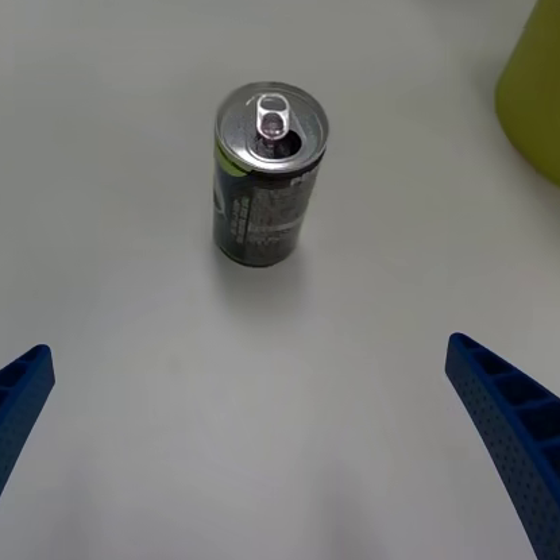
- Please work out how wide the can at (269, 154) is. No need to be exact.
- 2in
